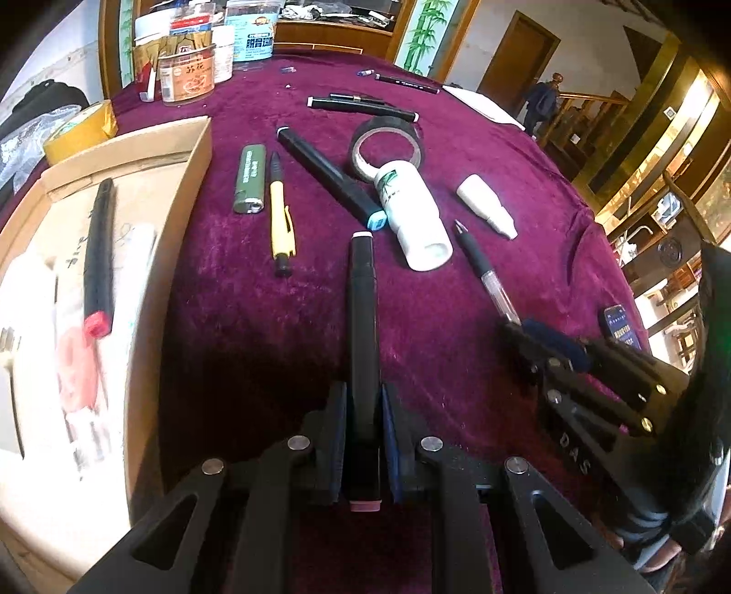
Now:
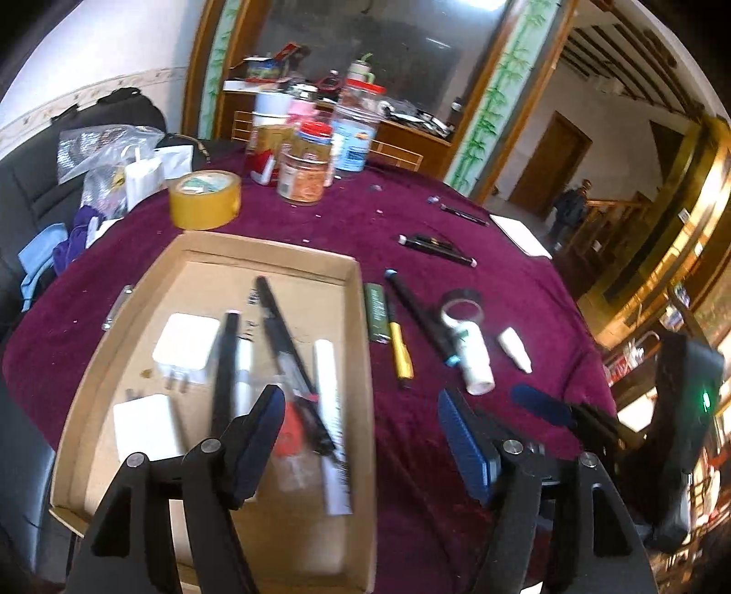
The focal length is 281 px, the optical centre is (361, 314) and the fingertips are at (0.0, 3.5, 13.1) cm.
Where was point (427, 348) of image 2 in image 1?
[334, 209]
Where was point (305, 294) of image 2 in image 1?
[153, 181]
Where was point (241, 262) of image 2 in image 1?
[96, 178]
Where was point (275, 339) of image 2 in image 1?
[88, 248]
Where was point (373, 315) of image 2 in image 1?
[242, 178]
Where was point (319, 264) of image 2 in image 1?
[169, 140]
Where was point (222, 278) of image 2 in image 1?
[76, 203]
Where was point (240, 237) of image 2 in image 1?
[88, 150]
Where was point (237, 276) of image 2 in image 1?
[90, 194]
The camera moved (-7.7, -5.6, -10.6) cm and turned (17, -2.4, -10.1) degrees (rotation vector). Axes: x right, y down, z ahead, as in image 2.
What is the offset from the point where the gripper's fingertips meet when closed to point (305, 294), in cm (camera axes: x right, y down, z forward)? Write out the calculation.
In image 1: (153, 181)
Lens distortion: too large to triangulate
Depth ≈ 29.3 cm
Right of the camera = (x - centre x) · depth / focal length = (305 - 361) · 29.3 / 281 = -5.8 cm
Down from the camera = (y - centre y) · depth / focal length = (294 - 314) · 29.3 / 281 = -2.1 cm
Offset = (right, down, depth) - fingertips = (-5.8, -2.1, 29.3) - (0.0, 3.5, 13.1) = (-5.8, -5.6, 16.2) cm
Would closing now pinch that exact spot? no
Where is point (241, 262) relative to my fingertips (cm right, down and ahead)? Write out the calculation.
In image 1: (96, 178)
Lens distortion: too large to triangulate
Depth ≈ 28.9 cm
Right of the camera ≈ -13.3 cm
Down from the camera ≈ -5.8 cm
Offset = (right, down, depth) - fingertips = (-13.3, -5.8, 28.9) - (0.0, 3.5, 13.1) = (-13.3, -9.3, 15.8) cm
Would closing now pinch that exact spot? no
